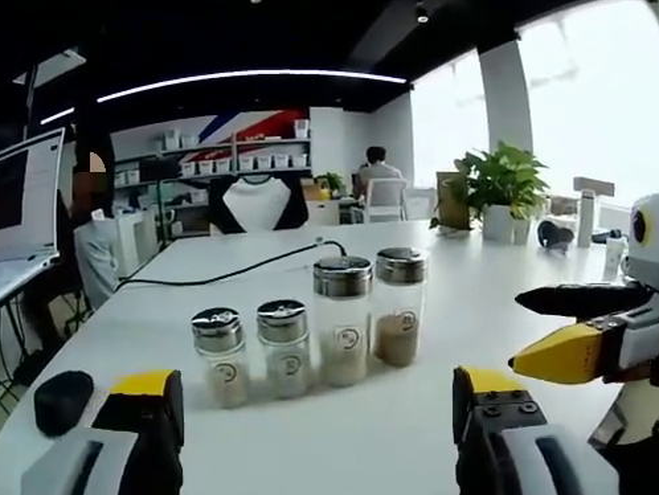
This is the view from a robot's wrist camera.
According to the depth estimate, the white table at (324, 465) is 16.0 centimetres from the camera.
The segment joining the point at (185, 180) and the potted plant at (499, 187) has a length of 517.6 centimetres.
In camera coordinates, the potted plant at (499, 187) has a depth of 81.7 centimetres.
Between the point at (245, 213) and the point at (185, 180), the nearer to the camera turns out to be the point at (245, 213).
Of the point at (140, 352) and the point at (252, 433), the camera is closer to the point at (252, 433).
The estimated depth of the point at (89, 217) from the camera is 100.9 centimetres.
